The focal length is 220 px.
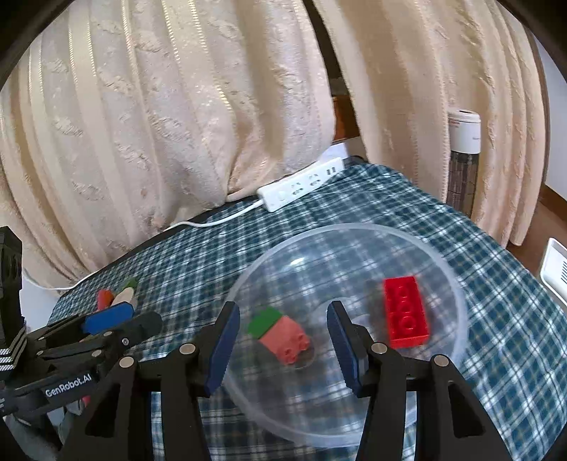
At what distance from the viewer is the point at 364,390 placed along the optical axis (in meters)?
0.058

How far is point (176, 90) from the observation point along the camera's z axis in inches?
11.58

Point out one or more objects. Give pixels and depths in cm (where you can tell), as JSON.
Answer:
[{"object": "curtain", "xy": [177, 106], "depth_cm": 30.9}, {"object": "bowl", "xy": [454, 285], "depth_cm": 14.1}, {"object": "green-and-pink brick", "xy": [280, 331], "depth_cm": 16.4}, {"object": "checked cloth", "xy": [496, 372]}, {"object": "red brick", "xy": [406, 312], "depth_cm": 15.1}]

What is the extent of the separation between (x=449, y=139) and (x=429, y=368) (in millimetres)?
484

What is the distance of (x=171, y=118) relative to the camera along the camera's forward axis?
311mm

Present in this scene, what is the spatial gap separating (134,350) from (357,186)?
463 mm

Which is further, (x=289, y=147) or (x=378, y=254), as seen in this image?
(x=289, y=147)

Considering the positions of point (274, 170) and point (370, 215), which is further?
point (274, 170)

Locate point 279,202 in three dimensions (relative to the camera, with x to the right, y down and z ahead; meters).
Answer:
(-0.008, -0.051, 0.406)

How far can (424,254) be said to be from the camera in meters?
0.183

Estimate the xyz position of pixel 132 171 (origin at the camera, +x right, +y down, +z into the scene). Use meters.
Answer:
(-0.349, -0.144, 0.405)

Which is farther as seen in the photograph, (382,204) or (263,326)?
(382,204)

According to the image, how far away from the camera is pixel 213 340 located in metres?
0.080

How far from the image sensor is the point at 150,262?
417 millimetres

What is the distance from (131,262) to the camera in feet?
1.488

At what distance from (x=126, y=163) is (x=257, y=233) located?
1.180 feet

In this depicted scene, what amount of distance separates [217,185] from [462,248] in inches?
17.01

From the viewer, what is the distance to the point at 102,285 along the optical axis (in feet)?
1.384
